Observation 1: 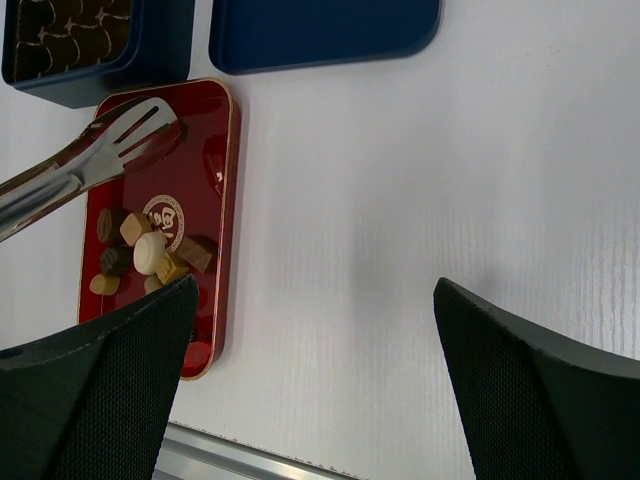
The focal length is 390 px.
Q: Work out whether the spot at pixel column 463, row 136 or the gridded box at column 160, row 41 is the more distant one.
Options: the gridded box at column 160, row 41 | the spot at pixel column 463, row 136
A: the gridded box at column 160, row 41
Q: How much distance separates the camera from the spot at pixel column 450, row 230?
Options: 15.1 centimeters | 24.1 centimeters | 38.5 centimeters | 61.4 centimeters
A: 24.1 centimeters
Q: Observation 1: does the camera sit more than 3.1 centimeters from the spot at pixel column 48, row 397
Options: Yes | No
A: Yes
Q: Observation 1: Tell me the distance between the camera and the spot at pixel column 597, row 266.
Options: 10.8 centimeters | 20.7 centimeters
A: 20.7 centimeters
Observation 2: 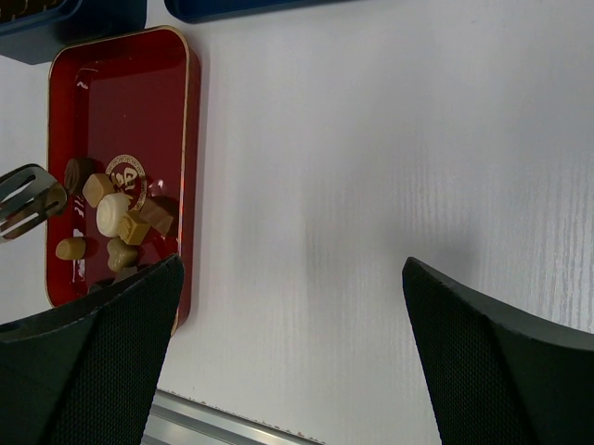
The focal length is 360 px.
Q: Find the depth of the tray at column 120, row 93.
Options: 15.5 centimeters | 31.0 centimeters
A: 31.0 centimeters
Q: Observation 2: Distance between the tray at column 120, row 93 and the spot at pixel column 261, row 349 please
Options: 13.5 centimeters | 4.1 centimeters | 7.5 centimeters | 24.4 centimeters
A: 24.4 centimeters
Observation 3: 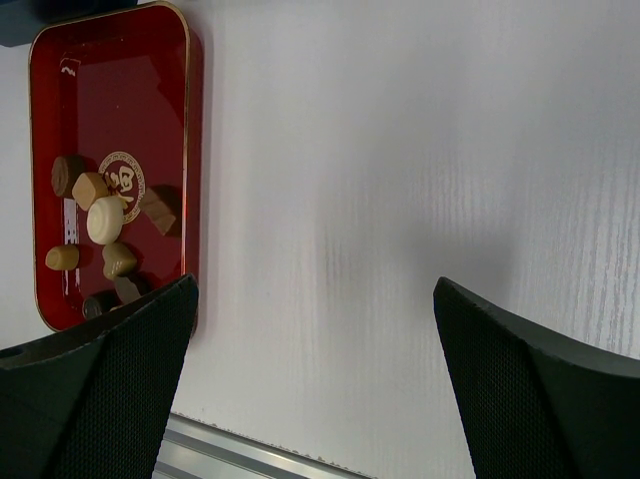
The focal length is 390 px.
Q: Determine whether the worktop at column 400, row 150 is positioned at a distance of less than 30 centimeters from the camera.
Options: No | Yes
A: Yes
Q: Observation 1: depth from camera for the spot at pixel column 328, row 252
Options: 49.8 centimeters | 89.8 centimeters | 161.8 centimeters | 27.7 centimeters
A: 27.7 centimeters
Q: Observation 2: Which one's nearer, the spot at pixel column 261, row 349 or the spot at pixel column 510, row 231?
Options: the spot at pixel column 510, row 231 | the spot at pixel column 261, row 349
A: the spot at pixel column 510, row 231
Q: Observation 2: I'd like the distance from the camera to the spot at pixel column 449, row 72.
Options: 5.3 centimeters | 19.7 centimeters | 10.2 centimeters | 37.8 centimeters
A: 19.7 centimeters
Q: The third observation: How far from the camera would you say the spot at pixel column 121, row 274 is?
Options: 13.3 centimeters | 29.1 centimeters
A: 29.1 centimeters
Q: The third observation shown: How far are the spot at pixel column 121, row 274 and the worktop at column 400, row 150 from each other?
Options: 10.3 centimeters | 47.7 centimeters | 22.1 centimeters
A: 22.1 centimeters
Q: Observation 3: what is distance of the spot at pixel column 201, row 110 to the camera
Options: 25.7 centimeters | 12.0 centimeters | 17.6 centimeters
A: 25.7 centimeters
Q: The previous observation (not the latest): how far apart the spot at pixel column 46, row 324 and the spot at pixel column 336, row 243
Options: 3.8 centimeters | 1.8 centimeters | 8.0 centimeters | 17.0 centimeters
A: 17.0 centimeters
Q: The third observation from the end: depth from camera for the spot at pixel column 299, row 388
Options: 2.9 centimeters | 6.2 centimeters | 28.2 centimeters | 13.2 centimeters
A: 28.2 centimeters
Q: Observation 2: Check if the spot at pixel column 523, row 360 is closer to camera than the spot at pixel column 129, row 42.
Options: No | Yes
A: Yes
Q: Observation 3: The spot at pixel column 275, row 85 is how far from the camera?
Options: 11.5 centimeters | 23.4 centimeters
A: 23.4 centimeters
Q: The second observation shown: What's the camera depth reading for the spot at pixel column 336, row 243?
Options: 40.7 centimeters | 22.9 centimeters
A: 22.9 centimeters
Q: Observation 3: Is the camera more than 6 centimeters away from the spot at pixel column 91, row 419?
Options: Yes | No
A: Yes
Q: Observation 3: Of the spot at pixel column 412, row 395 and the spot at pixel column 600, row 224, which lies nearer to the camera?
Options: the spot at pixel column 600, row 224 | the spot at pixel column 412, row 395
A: the spot at pixel column 600, row 224
